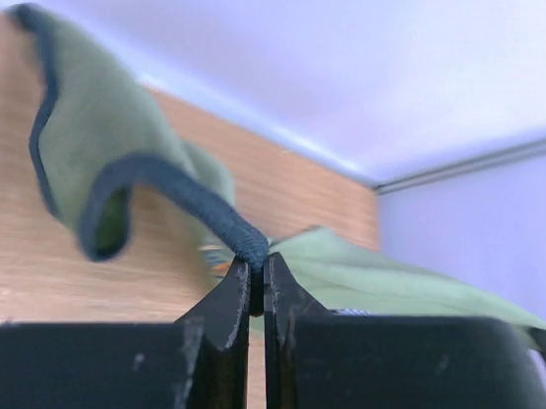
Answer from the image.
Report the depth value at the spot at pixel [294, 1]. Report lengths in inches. Around 18.4 inches.
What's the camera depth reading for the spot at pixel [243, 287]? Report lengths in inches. The camera is 3.9 inches from the spot at pixel [243, 287].
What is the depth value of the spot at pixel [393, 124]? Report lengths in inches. Its depth is about 29.3 inches.
